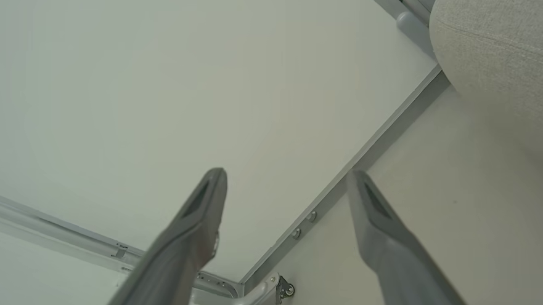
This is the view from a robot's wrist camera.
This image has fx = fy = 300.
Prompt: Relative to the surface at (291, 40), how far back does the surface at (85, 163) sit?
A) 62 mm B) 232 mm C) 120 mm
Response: C

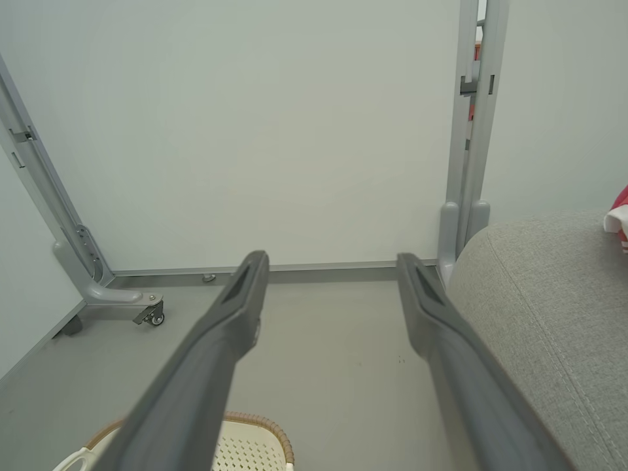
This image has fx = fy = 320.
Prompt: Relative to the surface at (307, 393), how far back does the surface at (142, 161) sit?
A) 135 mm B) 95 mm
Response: A

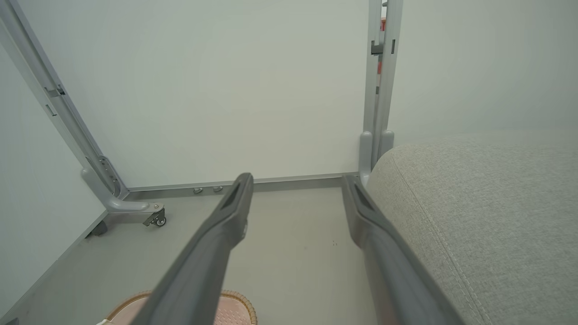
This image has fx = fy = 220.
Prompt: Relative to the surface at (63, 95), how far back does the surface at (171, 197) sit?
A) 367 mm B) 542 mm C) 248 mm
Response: C

